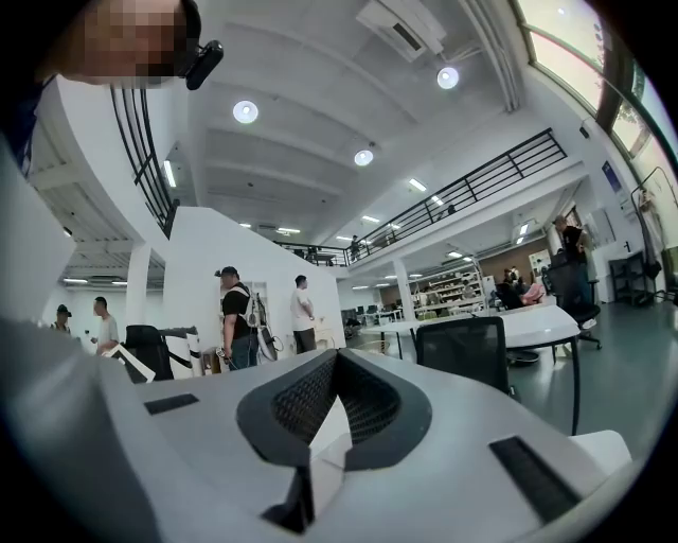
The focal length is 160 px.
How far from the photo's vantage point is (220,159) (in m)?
4.227

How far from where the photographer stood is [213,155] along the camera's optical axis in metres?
3.979

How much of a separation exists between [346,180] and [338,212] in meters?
1.781

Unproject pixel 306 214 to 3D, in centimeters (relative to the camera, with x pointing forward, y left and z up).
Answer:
(790.5, 168.2, 283.8)

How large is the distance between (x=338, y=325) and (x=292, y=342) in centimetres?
128.0

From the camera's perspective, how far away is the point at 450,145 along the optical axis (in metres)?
3.499

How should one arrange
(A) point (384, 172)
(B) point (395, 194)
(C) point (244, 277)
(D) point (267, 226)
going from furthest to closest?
(D) point (267, 226)
(B) point (395, 194)
(A) point (384, 172)
(C) point (244, 277)

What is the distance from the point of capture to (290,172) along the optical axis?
5503 millimetres

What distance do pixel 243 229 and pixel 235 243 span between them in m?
0.418

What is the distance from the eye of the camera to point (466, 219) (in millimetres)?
3123

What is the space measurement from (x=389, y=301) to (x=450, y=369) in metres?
8.322

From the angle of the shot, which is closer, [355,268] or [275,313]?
[275,313]

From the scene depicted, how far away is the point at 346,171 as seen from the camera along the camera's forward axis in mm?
5806

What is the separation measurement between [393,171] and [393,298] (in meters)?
6.196

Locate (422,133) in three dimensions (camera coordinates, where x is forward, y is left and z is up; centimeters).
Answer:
(381.2, -264.9, 436.0)

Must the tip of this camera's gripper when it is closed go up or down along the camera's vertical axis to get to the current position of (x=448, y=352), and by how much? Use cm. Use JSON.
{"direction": "down", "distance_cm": 38.4}

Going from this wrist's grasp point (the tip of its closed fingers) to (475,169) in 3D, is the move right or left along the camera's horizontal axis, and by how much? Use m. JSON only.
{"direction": "right", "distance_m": 3.572}

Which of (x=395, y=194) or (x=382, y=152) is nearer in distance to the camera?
(x=382, y=152)

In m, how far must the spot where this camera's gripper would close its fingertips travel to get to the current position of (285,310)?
3.549

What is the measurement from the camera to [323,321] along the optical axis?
12.451 feet

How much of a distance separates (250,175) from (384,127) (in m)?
5.091

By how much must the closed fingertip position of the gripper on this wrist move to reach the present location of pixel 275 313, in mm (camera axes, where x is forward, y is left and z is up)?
(3096, 1342, -882)

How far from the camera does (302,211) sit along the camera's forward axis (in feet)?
25.131

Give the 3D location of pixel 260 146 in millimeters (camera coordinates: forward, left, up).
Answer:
(4256, 2666, 4136)

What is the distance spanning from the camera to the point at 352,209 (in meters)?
7.201

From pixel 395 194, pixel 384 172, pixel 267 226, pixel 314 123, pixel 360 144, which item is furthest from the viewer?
pixel 267 226

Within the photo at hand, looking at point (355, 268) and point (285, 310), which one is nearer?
point (285, 310)
